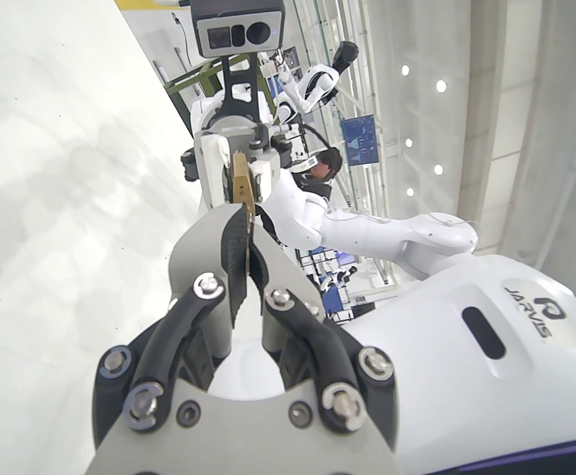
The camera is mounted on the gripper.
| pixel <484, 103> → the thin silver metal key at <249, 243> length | 5116 mm. |
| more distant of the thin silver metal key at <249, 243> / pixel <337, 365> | The thin silver metal key at <249, 243>. |
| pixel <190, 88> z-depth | 2285 mm. |
